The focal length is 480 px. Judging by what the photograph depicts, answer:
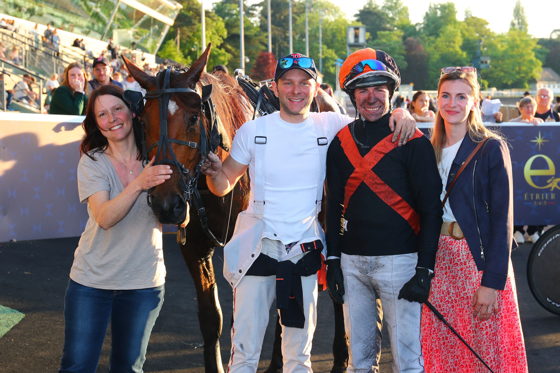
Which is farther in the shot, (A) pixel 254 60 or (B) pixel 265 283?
(A) pixel 254 60

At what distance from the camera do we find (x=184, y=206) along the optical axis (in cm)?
240

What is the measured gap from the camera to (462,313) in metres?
2.68

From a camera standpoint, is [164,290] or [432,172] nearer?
[432,172]

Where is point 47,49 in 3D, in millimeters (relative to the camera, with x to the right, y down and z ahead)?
(-9658, -5683, 19766)

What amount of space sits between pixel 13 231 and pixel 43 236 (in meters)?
0.36

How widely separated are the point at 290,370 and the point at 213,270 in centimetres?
194

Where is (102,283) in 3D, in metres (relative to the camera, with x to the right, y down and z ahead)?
(-0.92, 0.50, 2.47)

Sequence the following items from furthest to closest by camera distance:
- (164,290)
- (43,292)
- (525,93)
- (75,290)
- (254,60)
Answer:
(254,60) → (525,93) → (43,292) → (164,290) → (75,290)

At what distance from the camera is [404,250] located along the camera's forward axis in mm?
2543

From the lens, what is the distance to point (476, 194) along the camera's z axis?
101 inches

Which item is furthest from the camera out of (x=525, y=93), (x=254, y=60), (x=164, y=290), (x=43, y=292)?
(x=254, y=60)

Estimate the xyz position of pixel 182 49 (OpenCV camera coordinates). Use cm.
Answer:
(-883, -1250, 4334)

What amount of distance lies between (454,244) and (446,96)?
842 millimetres

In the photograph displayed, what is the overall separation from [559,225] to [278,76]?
3314mm

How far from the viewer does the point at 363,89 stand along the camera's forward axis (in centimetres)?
260

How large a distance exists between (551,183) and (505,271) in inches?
198

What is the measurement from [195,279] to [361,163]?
5.91ft

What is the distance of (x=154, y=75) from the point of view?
274 cm

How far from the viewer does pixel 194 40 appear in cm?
4219

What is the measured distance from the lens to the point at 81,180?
249 cm

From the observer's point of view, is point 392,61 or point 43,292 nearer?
point 392,61

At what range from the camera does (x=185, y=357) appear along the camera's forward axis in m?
4.03
